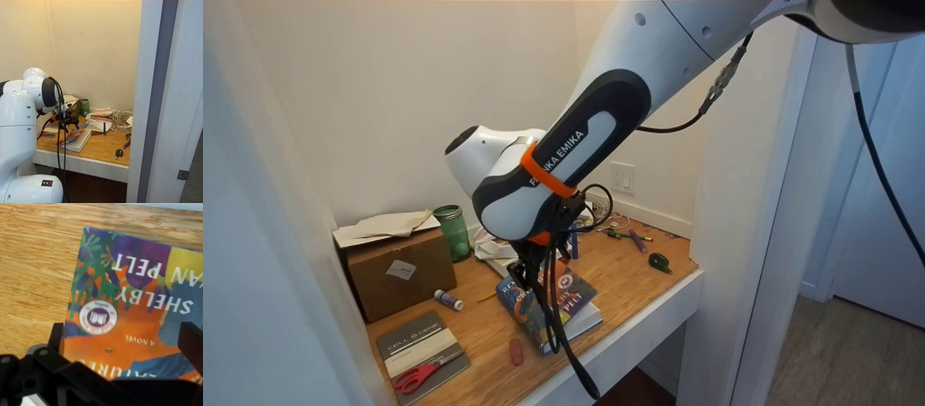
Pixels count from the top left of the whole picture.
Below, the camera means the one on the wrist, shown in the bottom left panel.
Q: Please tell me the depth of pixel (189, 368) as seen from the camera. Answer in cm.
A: 21.5cm
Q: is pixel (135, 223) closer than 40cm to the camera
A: yes
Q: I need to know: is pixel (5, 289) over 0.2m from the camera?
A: yes
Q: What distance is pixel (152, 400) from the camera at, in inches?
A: 3.4in
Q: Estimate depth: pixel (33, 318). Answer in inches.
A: 13.4in
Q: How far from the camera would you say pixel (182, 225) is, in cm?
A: 24.3cm
